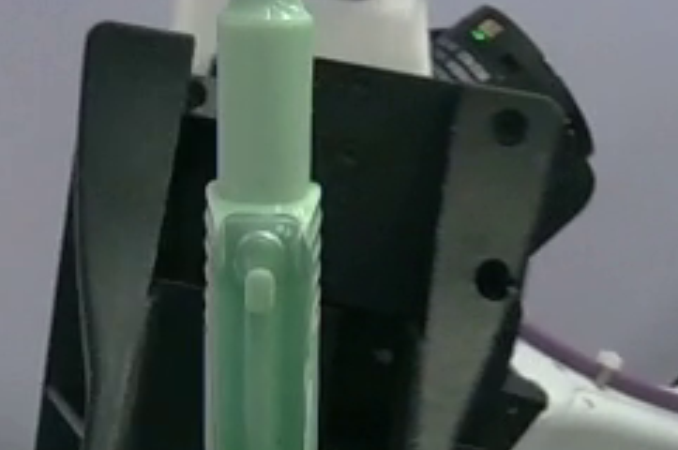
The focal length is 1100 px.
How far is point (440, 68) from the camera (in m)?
0.302
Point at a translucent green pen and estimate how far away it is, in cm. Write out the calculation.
Position in the image: (263, 217)
Endpoints: (206, 340), (316, 340)
Apparent size = 316 − 206 = 110 px
Actual size ≈ 1.4 cm
Distance from the camera = focal length × actual size / apparent size = 1100 × 1.4 / 110 = 14.0 cm
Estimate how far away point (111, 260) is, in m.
0.202
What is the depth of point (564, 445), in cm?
40.5
